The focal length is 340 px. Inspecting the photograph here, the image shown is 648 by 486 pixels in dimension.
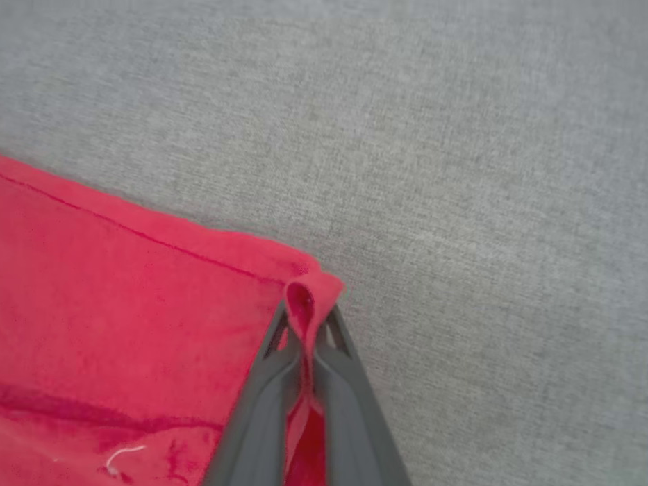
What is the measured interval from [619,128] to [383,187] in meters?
0.105

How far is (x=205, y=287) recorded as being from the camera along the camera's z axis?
0.124 m

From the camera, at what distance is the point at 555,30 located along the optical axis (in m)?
0.160

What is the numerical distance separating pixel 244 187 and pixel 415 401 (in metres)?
0.105

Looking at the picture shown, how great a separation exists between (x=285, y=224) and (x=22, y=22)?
0.580 feet

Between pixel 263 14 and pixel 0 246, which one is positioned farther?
pixel 263 14

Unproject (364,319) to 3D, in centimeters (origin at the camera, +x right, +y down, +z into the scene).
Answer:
(1.5, 2.9, 13.0)

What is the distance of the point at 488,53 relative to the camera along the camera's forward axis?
155 mm

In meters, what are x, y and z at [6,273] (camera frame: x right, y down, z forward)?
(-0.126, 0.012, 0.123)

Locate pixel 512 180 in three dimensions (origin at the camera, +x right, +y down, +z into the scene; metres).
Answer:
(0.076, -0.025, 0.142)

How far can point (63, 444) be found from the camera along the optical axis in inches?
4.34

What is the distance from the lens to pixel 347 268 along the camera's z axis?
0.133 meters

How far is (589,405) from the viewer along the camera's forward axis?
12.7 centimetres

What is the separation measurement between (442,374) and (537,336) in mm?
38

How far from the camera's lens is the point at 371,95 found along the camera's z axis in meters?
0.148

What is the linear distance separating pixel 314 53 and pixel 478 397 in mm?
155

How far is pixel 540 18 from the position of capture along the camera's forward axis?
161mm

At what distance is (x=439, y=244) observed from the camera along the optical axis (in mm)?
136
